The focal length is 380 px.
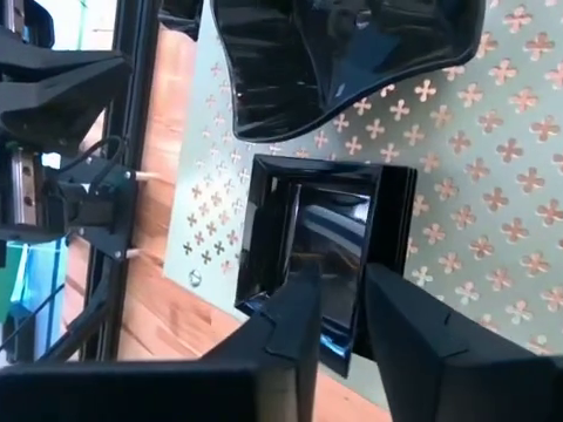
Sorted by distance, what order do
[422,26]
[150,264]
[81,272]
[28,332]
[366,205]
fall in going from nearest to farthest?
1. [422,26]
2. [366,205]
3. [150,264]
4. [81,272]
5. [28,332]

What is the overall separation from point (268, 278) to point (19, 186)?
0.621 ft

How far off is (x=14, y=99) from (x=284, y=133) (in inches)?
7.88

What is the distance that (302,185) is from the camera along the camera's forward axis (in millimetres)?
142

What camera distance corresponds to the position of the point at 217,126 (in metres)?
0.201

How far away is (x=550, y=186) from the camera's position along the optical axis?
0.108m

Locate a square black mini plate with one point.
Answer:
(321, 260)

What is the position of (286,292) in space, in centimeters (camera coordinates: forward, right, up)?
(8.4, 0.1, -1.8)

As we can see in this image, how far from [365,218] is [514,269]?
1.96 inches

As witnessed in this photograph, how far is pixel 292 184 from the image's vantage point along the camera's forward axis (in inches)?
5.70

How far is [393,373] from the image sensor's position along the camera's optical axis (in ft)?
0.259

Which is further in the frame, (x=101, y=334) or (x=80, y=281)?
(x=80, y=281)

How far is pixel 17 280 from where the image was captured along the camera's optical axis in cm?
315.4

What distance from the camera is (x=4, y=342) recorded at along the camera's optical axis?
3156 mm

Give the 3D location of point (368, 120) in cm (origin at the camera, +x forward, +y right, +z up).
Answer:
(14.6, 3.4, 3.6)

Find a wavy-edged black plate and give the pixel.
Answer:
(338, 53)

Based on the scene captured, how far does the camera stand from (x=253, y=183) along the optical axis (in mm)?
148

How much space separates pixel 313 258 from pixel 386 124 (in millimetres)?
57

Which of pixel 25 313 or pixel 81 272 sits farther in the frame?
pixel 25 313
